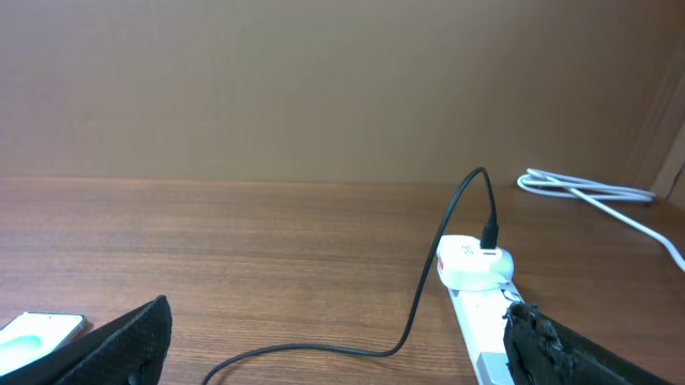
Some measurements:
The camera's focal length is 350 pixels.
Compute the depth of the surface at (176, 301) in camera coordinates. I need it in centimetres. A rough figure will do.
Maybe 36 centimetres.

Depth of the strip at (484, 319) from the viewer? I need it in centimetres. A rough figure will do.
Roughly 31 centimetres.

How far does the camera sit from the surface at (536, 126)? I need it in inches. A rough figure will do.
That's 24 inches.

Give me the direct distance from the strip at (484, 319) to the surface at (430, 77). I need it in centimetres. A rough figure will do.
Approximately 40 centimetres.

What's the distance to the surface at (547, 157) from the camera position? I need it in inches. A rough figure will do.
The depth is 25 inches.

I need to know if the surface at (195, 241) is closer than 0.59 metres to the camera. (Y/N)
Y

